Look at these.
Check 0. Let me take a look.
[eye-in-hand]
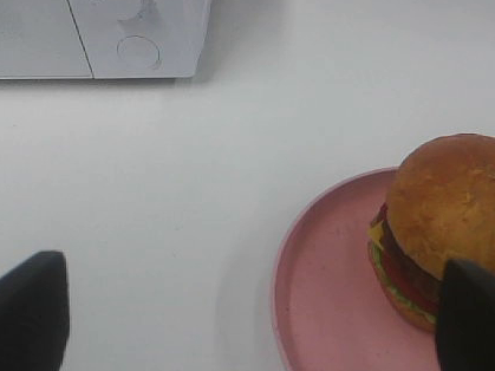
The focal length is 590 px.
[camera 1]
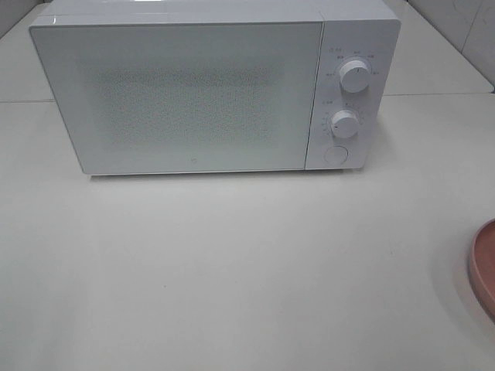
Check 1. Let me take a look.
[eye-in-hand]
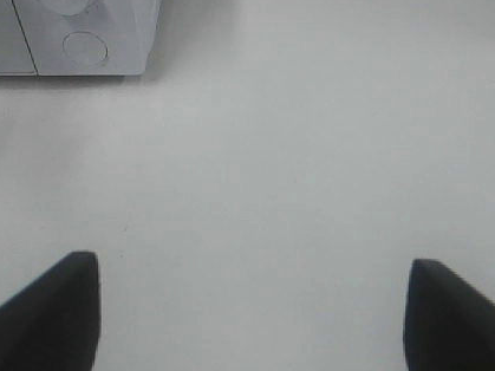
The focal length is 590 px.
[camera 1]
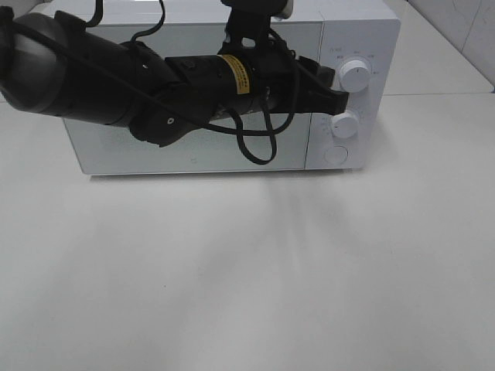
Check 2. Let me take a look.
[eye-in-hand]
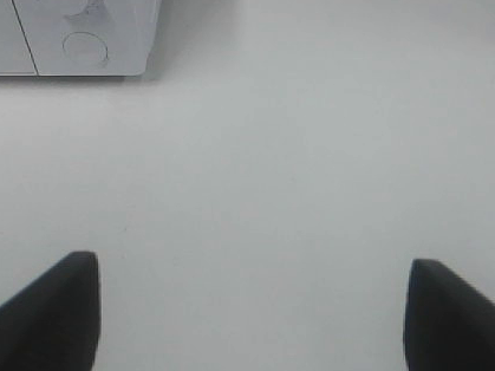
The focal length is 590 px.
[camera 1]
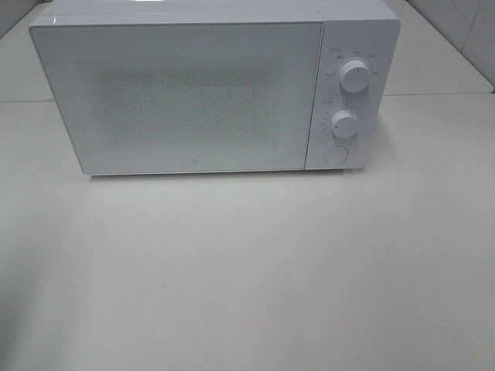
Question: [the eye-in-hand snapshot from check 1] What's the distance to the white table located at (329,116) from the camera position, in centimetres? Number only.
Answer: 49.0

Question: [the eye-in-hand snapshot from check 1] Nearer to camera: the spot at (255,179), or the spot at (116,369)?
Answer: spot at (116,369)

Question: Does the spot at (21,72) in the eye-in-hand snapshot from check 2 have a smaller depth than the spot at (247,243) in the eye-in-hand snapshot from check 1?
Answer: Nope.

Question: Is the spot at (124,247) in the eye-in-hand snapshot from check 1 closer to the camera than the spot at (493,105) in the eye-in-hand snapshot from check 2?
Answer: Yep.

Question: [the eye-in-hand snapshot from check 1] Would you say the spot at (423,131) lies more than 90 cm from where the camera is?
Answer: Nope.

